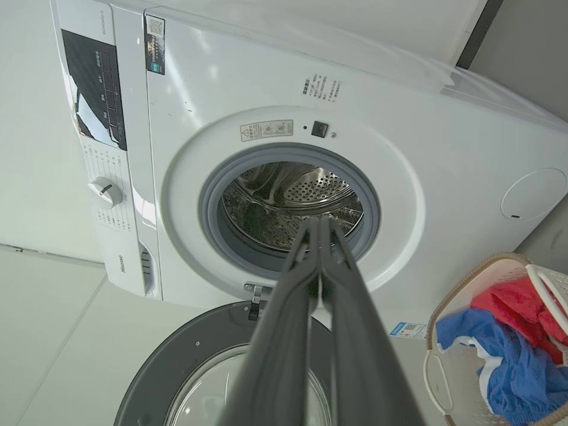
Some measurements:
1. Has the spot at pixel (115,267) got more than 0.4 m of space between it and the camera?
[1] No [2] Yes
[2]
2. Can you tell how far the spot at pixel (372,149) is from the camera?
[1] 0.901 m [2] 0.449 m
[2]
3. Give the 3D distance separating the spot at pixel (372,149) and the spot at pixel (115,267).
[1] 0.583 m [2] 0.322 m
[1]
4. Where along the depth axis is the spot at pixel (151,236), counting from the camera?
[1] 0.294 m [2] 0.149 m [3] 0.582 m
[3]
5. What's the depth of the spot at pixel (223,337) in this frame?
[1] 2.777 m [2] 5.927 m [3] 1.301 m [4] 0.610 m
[4]
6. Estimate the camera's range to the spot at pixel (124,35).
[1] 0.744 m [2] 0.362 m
[2]
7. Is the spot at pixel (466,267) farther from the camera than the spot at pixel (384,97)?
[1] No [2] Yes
[2]
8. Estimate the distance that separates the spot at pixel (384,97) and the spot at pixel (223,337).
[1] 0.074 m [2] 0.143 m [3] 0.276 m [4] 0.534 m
[4]
